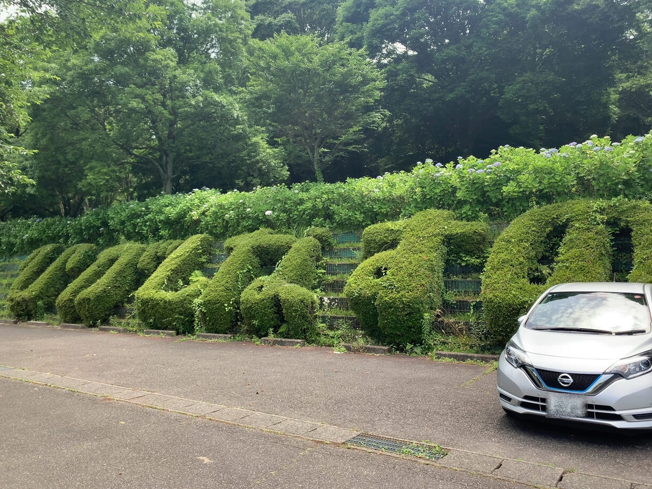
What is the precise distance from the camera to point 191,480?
3685 millimetres

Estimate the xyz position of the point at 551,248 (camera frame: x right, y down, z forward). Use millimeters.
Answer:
(3972, 69, 8289)

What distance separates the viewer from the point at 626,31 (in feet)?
74.1

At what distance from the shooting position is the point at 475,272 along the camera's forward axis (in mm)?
8828

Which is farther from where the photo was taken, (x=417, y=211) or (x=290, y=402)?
(x=417, y=211)

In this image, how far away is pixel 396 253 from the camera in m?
8.79

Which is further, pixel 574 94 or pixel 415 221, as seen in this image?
pixel 574 94

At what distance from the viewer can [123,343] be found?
32.9ft

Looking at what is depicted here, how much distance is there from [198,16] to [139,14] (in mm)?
7240

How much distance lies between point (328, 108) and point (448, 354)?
15594 millimetres

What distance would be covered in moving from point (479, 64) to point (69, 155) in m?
19.8

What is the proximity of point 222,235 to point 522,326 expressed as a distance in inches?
389

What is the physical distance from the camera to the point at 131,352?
9042mm

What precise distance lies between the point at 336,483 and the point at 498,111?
24.5 meters

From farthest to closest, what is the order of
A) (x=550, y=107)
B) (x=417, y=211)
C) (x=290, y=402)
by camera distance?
1. (x=550, y=107)
2. (x=417, y=211)
3. (x=290, y=402)

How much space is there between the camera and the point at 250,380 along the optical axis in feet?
21.7

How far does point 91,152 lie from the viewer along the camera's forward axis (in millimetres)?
16765

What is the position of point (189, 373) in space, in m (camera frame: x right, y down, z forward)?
(-2.07, 1.95, 7.20)

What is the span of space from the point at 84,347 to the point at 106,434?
5.82 meters

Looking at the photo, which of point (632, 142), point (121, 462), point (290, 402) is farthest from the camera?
point (632, 142)

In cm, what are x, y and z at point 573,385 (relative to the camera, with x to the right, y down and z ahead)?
(218, 124, 415)

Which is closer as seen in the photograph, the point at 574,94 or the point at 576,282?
the point at 576,282

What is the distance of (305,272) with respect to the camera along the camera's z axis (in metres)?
10.1
